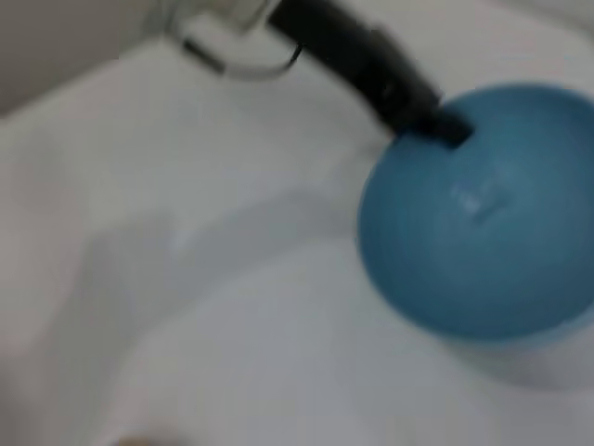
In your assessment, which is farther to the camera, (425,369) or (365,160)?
(365,160)

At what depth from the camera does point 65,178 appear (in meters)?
0.612

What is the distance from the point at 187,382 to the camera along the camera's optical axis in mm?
398

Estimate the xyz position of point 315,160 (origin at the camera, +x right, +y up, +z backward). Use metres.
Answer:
(0.011, 0.059, -0.517)

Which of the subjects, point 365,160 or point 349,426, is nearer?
point 349,426

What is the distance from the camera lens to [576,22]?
53.7 cm

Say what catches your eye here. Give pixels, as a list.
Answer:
- bowl (483, 224)

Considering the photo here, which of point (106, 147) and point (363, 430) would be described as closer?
point (363, 430)

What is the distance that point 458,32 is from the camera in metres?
0.603

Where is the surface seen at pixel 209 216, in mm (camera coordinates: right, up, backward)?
(-85, 7, -505)

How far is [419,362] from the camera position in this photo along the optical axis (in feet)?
1.170

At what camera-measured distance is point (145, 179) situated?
57.0 centimetres

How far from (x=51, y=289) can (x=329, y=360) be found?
276mm

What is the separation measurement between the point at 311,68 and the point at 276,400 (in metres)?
0.398

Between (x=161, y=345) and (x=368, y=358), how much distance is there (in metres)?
0.161

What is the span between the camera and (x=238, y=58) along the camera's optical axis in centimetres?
69.7

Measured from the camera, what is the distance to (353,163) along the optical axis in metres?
0.500

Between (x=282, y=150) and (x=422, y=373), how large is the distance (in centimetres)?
26.9
